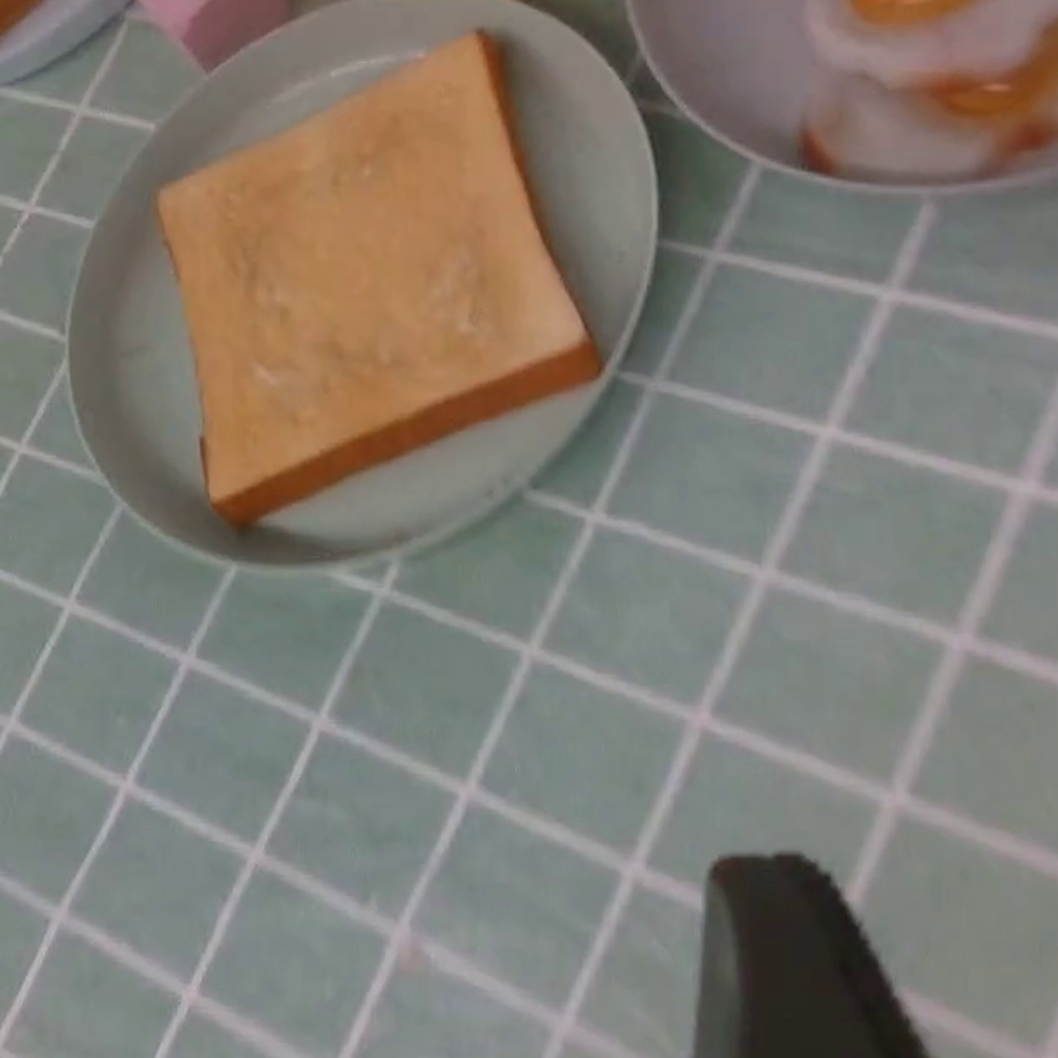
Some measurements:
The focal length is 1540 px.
grip width for the top slice @ (376, 296) (m)	0.108
